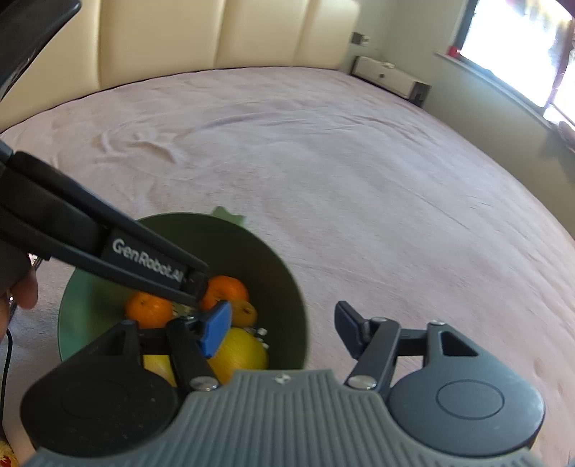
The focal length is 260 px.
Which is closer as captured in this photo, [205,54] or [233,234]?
[233,234]

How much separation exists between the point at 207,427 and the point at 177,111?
676mm

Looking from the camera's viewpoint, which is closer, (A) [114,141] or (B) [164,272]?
(B) [164,272]

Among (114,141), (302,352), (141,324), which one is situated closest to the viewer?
(302,352)

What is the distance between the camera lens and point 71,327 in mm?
155

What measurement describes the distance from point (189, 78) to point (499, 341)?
3.583 feet

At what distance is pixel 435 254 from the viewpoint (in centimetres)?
39.7

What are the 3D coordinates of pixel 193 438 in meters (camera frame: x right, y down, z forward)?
(-0.017, 0.038, 0.040)

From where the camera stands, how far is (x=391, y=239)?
1.312ft

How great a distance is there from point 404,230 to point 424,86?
68.56 inches

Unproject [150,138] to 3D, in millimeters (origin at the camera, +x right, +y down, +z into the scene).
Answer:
(-262, -203, 455)

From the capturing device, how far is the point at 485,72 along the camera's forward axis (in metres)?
1.269

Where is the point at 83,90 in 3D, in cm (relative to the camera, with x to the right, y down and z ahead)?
(-63.9, -48.6, 57.7)

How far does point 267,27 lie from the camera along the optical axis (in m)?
0.885

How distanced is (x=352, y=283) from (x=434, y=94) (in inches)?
80.84

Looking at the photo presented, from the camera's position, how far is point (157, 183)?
373 millimetres

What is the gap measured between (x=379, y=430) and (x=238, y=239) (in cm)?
20.9

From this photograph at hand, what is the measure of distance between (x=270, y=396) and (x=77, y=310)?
0.202 metres

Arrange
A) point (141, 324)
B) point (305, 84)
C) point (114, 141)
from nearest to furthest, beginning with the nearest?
point (141, 324) → point (114, 141) → point (305, 84)

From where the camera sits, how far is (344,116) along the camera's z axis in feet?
2.471

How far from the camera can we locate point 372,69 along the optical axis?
1525mm

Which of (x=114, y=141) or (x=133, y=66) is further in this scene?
(x=133, y=66)

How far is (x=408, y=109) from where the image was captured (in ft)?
3.628
